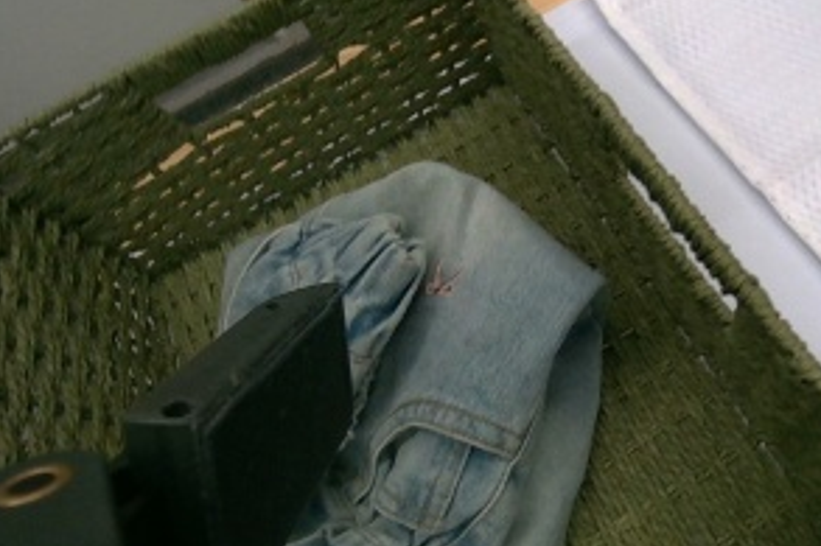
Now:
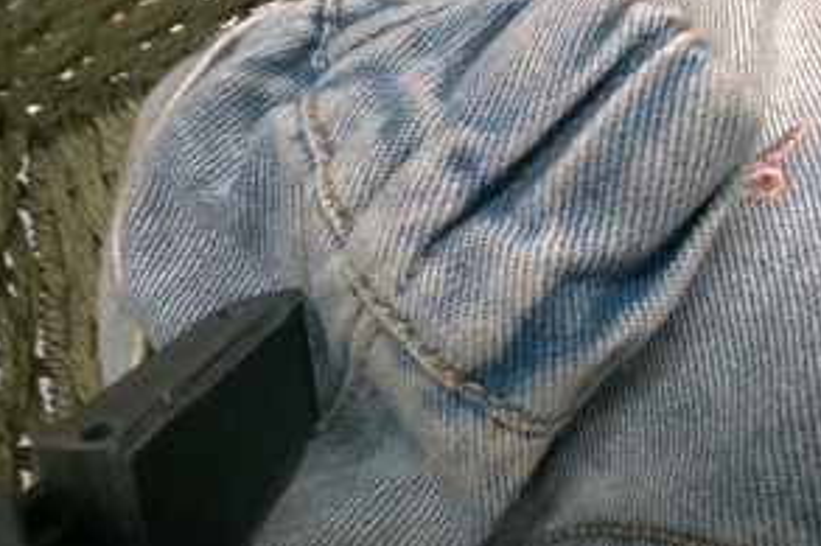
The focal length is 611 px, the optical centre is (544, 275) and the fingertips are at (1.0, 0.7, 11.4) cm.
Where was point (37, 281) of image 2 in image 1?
[161, 352]
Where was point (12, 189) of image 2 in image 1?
[145, 306]
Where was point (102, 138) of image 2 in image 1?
[186, 274]
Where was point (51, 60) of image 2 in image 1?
[164, 237]
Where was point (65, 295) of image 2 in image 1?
[174, 359]
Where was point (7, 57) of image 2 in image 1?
[143, 238]
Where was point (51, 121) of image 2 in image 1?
[159, 268]
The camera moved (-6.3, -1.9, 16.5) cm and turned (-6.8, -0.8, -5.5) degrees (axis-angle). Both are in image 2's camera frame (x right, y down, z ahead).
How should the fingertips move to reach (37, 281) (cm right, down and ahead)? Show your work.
In image 1: (161, 352)
Lens distortion: small
With the camera's turn undone = (161, 352) rotated by (6.8, 0.8, 5.5) degrees = (172, 243)
Parallax in x = 172 - 37 = 135 px
Pixels from centre = 172 - 544 = -372 px
Depth = (focal length × move right - pixels from centre × move ahead) / parallax = (611 × (-6.3) - (-372) × 16.5) / 135 = (-3849.3 - (-6138)) / 135 = 2288.7 / 135 = 17.0 cm
Right of the camera ≈ -14.3 cm
Down from the camera ≈ 0.2 cm
From the fingertips = (right, down, depth) - fingertips = (-14.3, 0.2, 17.0) - (1.0, 0.7, 11.4) = (-15.3, -0.5, 5.6) cm
Between the fingers? no
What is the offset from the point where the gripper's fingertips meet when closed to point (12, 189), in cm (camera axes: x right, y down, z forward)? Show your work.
In image 1: (145, 306)
Lens distortion: small
With the camera's turn undone = (145, 306) rotated by (6.8, 0.8, 5.5) degrees = (158, 196)
Parallax in x = 158 - 12 = 146 px
Pixels from centre = 158 - 544 = -386 px
Depth = (focal length × move right - pixels from centre × move ahead) / parallax = (611 × (-6.3) - (-386) × 16.5) / 146 = (-3849.3 - (-6369)) / 146 = 2519.7 / 146 = 17.3 cm
Right of the camera ≈ -15.2 cm
Down from the camera ≈ -2.5 cm
From the fingertips = (right, down, depth) - fingertips = (-15.2, -2.5, 17.3) - (1.0, 0.7, 11.4) = (-16.2, -3.2, 5.9) cm
Between the fingers? no
